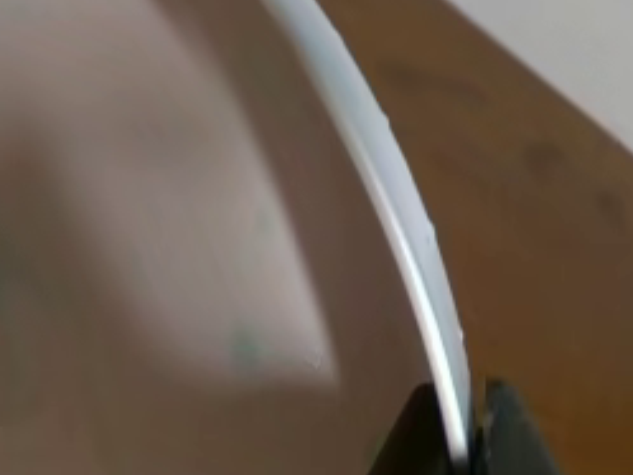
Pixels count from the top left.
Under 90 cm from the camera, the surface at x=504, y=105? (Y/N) Y
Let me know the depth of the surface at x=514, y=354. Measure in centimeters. About 50.2 cm
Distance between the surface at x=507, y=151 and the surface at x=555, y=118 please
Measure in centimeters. About 8.9 cm
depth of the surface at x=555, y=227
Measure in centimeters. About 58.4 cm
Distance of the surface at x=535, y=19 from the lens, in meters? About 0.594 m
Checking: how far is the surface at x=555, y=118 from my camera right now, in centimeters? About 64.6 cm
